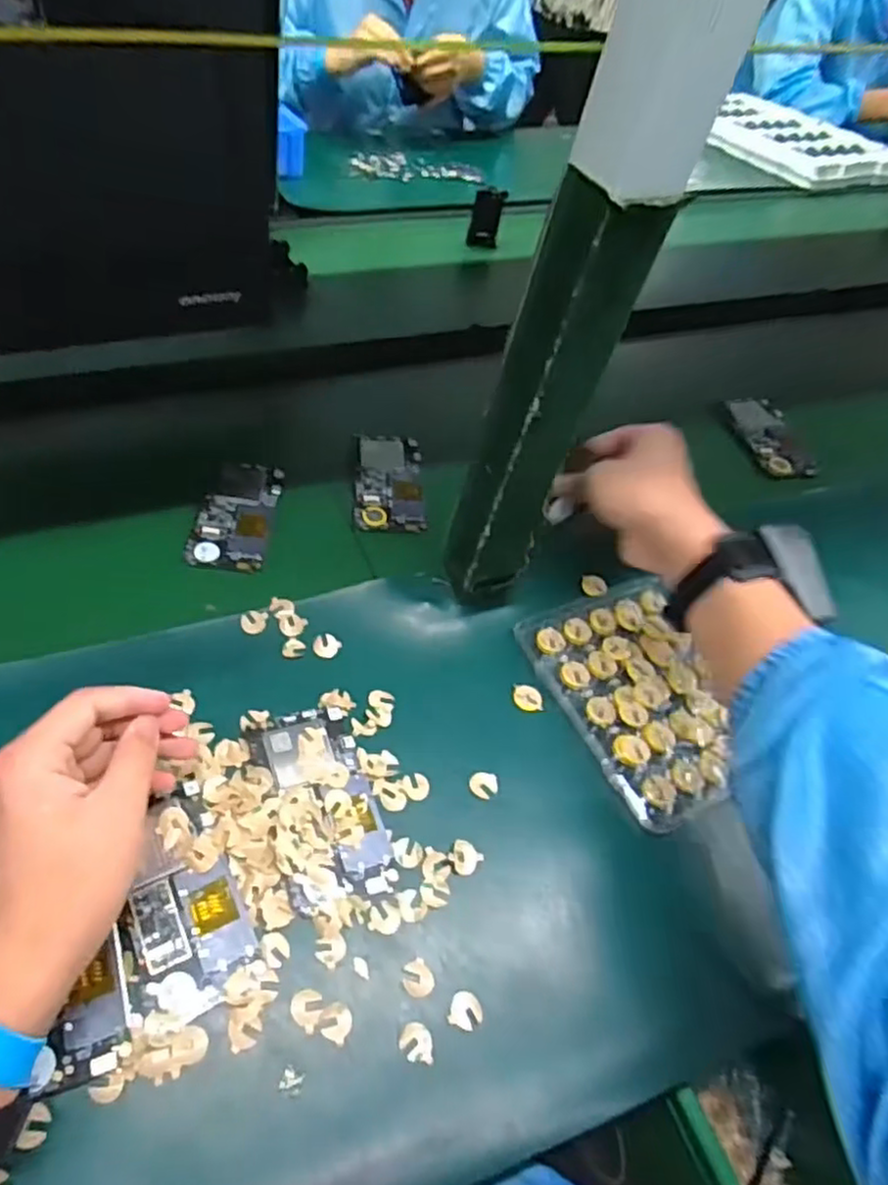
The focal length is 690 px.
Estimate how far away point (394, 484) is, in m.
0.639
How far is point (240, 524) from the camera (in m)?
0.598
